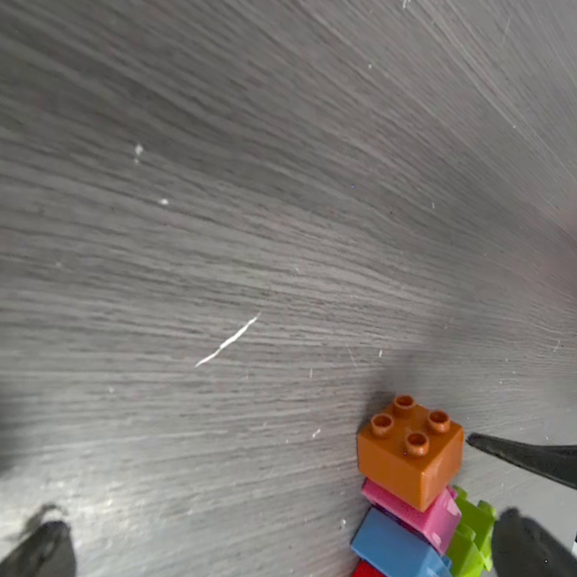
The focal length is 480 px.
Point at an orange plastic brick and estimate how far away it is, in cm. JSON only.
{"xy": [407, 440], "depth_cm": 18.6}
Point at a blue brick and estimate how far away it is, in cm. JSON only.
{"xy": [388, 545], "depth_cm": 20.6}
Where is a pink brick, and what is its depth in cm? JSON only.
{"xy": [436, 521], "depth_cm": 19.8}
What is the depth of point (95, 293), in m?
0.110
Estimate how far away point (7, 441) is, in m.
0.103
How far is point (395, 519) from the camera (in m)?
0.210
